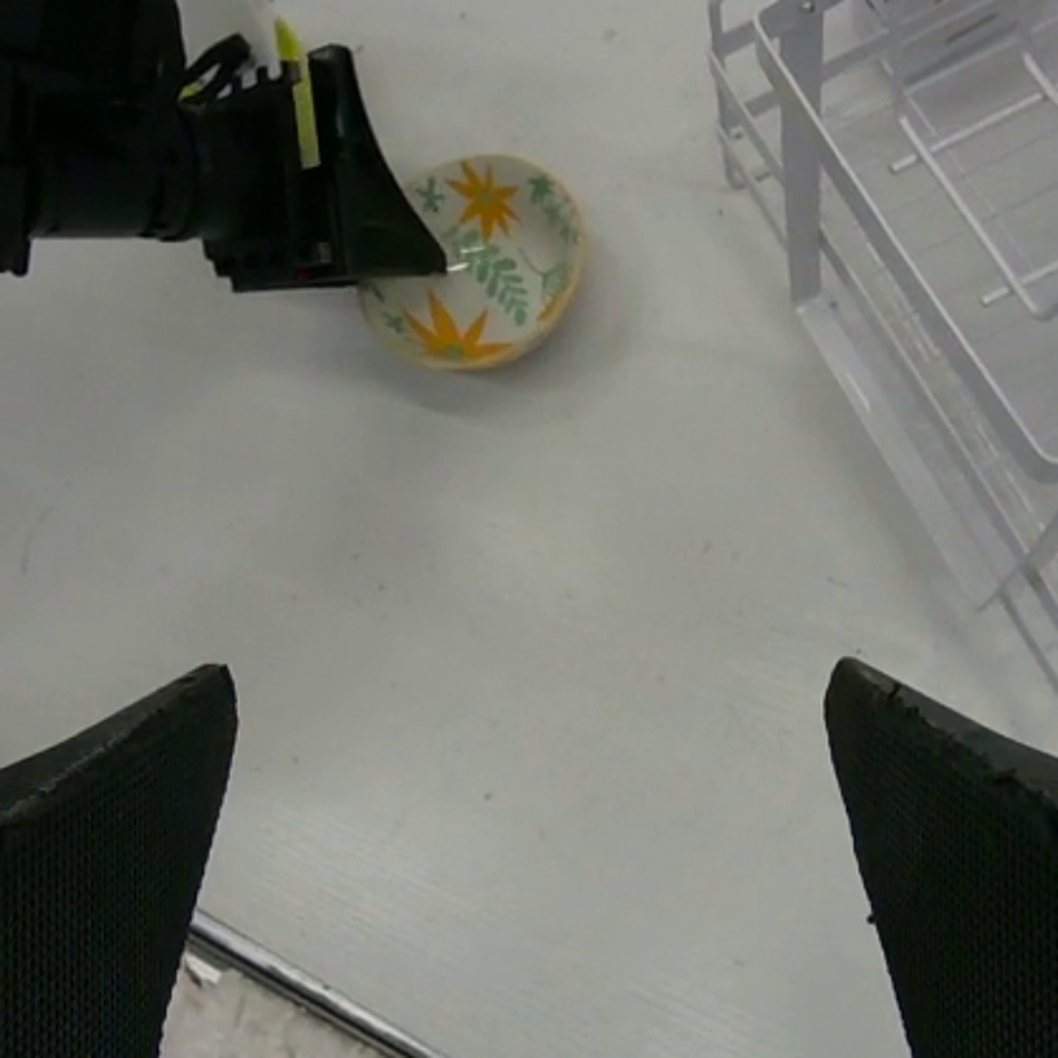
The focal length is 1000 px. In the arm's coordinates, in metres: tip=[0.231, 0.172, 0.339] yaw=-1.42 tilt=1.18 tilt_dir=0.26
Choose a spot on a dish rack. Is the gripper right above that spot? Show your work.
Dish rack: at (1051, 233)
Where the gripper would land: (724, 778)
Offset right in the image ≈ 0.172 m
Offset up in the image ≈ 0.254 m
Image right, in the arm's axes = (cos(yaw), sin(yaw)) = (cos(-1.42), sin(-1.42)) = (0.150, -0.989)
Image up, in the arm's axes = (-sin(yaw), cos(yaw)) = (0.989, 0.150)
Move = offset right · image right + offset up · image up = 0.172 · (0.150, -0.989) + 0.254 · (0.989, 0.150) = (0.277, -0.132) m
Target = tip + move = (0.231, 0.172) + (0.277, -0.132) = (0.508, 0.040) m
Length of the move = √(0.277² + (-0.132)²) = 0.307 m
Lined up (within 0.02 m)? 0.307 ≥ 0.02, so no
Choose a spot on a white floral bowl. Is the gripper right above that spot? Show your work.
White floral bowl: at (506, 220)
Where the gripper would land: (724, 778)
Offset right in the image ≈ -0.097 m
Offset up in the image ≈ 0.292 m
Image right, in the arm's axes = (cos(yaw), sin(yaw)) = (cos(-1.42), sin(-1.42)) = (0.150, -0.989)
Image up, in the arm's axes = (-sin(yaw), cos(yaw)) = (0.989, 0.150)
Move = offset right · image right + offset up · image up = -0.097 · (0.150, -0.989) + 0.292 · (0.989, 0.150) = (0.274, 0.140) m
Target = tip + move = (0.231, 0.172) + (0.274, 0.140) = (0.505, 0.312) m
Length of the move = √(0.274² + 0.140²) = 0.308 m
Lined up (within 0.02 m)? 0.308 ≥ 0.02, so no
